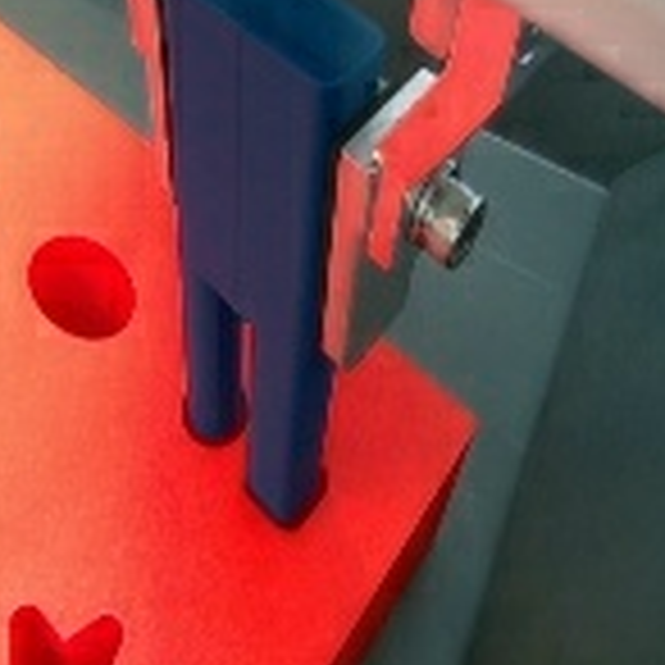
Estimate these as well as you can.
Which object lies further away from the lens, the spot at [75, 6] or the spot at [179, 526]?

Of the spot at [75, 6] and the spot at [179, 526], the one with the larger depth is the spot at [75, 6].

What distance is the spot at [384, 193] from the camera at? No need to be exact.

The spot at [384, 193] lies at roughly 12 cm from the camera.

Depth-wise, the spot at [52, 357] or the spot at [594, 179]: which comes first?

The nearer to the camera, of the spot at [52, 357] and the spot at [594, 179], is the spot at [52, 357].

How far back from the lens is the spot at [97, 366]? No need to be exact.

The depth of the spot at [97, 366] is 19 cm.

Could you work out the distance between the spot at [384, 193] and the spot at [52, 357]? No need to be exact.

The spot at [52, 357] lies at a distance from the spot at [384, 193] of about 12 cm.

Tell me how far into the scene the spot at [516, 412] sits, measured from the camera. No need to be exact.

From the lens, the spot at [516, 412] is about 27 cm away.

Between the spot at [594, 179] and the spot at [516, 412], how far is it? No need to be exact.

The actual distance between the spot at [516, 412] and the spot at [594, 179] is close to 11 cm.

